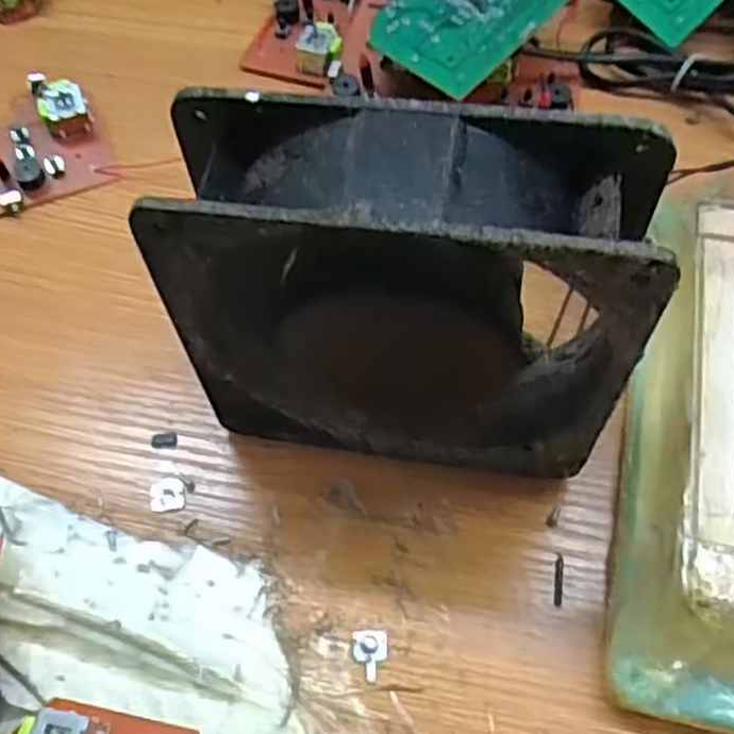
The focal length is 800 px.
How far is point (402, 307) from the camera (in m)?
0.203
